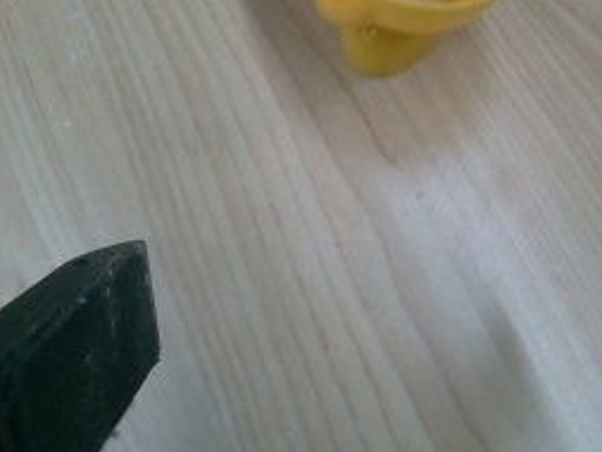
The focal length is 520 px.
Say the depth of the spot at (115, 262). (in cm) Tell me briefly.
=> It's roughly 8.5 centimetres from the lens.
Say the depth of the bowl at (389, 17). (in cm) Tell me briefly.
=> It's roughly 13.4 centimetres from the lens.
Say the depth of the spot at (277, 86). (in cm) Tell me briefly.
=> It's roughly 18.5 centimetres from the lens.
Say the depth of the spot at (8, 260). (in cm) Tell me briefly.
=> It's roughly 18.5 centimetres from the lens.
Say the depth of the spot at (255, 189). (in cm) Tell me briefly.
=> It's roughly 17.7 centimetres from the lens.
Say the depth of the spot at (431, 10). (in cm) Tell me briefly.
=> It's roughly 13.0 centimetres from the lens.
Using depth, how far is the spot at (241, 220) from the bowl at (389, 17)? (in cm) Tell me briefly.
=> Looks like 7.9 centimetres.
